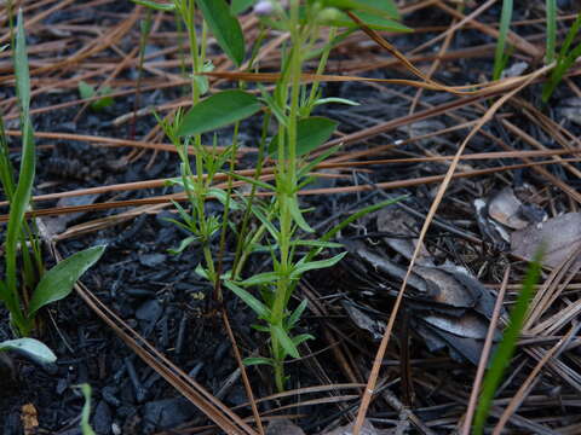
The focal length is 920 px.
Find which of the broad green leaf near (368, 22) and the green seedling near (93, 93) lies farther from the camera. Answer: green seedling
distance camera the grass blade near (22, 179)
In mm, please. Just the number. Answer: 382
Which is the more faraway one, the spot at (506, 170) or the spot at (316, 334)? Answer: spot at (506, 170)
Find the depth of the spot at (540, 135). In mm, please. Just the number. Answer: 534
